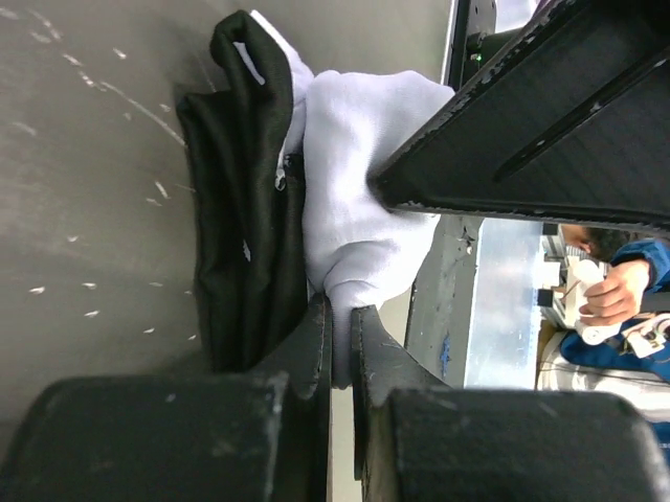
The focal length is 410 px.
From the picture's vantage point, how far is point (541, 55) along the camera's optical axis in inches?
3.75

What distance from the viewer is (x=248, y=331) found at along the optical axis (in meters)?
0.125

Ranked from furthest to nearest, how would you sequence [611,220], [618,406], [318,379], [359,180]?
[359,180]
[611,220]
[318,379]
[618,406]

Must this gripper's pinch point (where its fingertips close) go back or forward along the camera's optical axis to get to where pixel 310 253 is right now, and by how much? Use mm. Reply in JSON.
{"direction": "back", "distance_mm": 22}

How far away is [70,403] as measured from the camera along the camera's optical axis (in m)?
0.033

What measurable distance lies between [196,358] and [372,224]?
6.5 cm

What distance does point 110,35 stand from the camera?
9.5 cm

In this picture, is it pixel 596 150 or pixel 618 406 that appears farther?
pixel 596 150

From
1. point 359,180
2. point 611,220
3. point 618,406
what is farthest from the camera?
point 359,180

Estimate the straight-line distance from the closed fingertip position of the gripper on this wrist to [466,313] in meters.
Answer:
0.212

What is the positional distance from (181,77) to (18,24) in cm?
3.7

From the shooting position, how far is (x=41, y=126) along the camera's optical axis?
3.31 inches

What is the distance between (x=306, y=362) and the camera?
84 millimetres

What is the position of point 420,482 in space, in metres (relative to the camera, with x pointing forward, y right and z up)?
(0.029, 0.006, -0.017)

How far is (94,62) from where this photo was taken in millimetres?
92

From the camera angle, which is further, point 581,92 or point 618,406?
point 581,92

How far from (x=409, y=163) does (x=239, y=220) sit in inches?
2.10

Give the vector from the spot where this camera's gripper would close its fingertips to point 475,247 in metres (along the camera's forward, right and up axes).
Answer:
(0.199, 0.114, 0.023)

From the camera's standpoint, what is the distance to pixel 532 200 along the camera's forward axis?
10.5 centimetres

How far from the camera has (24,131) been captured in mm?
82

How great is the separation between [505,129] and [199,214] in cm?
8.6

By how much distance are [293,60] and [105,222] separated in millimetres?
72

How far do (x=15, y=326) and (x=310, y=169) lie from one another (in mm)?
80

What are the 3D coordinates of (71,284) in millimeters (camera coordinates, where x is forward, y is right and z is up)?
(90, -60, -7)

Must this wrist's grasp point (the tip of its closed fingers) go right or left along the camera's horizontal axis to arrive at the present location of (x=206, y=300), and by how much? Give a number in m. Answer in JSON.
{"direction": "left", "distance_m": 0.041}

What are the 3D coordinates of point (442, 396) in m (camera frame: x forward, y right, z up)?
(0.033, 0.008, -0.012)
